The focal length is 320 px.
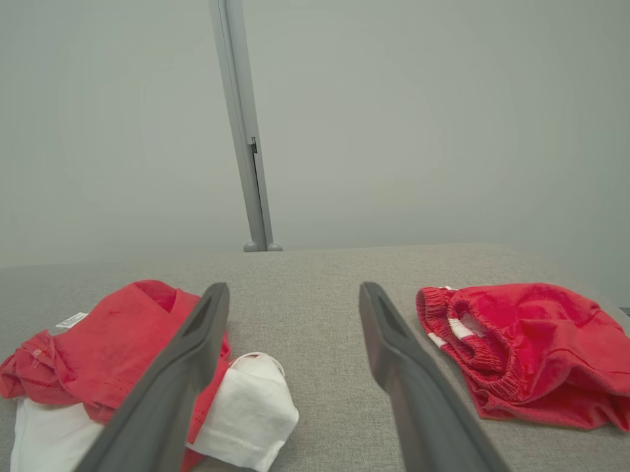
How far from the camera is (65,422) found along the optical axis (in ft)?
0.695

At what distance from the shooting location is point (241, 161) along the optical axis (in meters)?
0.767

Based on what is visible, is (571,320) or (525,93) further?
(525,93)

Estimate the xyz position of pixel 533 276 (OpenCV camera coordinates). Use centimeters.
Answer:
(27.4, 5.2, 42.4)

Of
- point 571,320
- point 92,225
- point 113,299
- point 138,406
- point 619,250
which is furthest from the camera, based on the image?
point 92,225

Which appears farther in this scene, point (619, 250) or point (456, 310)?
point (619, 250)

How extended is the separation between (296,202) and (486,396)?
60.2 centimetres

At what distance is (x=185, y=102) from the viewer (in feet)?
2.347

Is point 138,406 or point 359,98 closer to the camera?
point 138,406

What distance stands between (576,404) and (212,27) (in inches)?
30.97

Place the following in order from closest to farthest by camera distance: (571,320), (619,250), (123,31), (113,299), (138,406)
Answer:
(138,406) < (113,299) < (571,320) < (123,31) < (619,250)

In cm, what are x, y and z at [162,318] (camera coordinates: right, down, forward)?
(-11.4, 6.1, 22.8)

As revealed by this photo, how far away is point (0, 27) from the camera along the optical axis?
655 millimetres

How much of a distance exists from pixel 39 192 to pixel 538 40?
3.885 ft

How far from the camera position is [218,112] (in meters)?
0.722

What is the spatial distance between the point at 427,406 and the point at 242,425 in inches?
6.81

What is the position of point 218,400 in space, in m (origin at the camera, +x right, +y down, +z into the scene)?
(-0.061, 0.104, 0.193)

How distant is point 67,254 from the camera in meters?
0.893

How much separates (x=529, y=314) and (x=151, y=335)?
0.310 m

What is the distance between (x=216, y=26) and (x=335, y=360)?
0.675 m

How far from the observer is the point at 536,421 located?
0.235 metres

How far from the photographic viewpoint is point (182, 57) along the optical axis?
0.678m

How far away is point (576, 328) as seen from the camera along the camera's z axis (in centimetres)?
28.8
